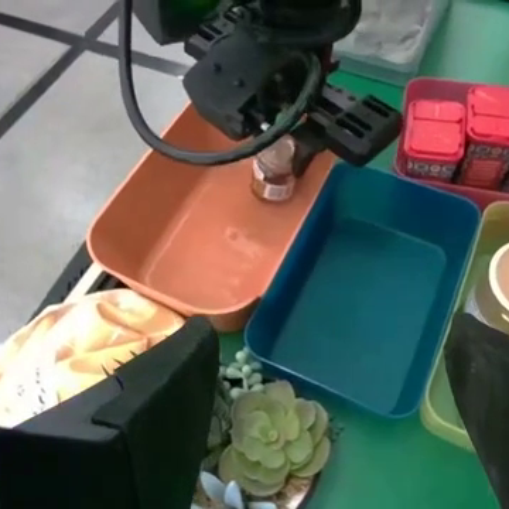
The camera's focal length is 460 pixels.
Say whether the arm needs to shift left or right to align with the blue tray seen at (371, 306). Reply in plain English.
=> In this image, the blue tray seen at (371, 306) sits on the gripper's right.
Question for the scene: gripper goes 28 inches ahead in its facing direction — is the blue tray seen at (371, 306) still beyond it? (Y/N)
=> N.
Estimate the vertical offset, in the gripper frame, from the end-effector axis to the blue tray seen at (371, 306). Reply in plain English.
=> The up/down move of the end effector in its own frame that lines it up with the blue tray seen at (371, 306) is 5.0 inches down.
